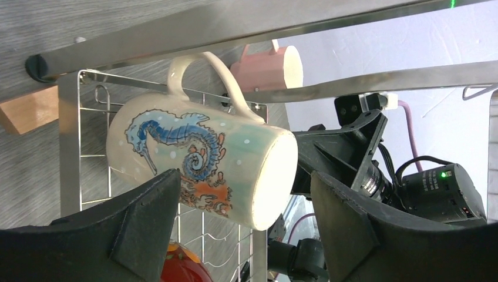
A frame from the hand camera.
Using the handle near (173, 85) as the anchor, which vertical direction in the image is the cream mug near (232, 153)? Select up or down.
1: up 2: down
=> 2: down
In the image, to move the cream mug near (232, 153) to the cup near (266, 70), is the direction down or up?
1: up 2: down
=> 1: up
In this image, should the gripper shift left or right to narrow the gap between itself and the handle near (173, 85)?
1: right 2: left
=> 2: left
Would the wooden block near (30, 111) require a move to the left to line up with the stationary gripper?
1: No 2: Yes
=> 1: No
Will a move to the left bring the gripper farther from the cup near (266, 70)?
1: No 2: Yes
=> 2: Yes
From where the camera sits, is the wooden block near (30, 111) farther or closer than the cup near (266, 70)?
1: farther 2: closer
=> 2: closer
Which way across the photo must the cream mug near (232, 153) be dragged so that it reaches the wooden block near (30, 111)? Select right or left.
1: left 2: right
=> 1: left
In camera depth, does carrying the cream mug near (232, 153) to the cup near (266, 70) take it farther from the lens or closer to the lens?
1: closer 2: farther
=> 2: farther
